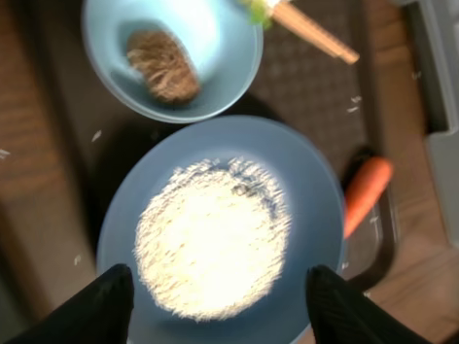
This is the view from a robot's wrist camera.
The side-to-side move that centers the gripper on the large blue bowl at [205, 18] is 1.3 cm left.
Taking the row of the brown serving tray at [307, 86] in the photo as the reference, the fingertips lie below it.
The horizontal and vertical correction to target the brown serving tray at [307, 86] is 8.3 cm right and 1.0 cm up.
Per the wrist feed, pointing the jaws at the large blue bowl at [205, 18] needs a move up.
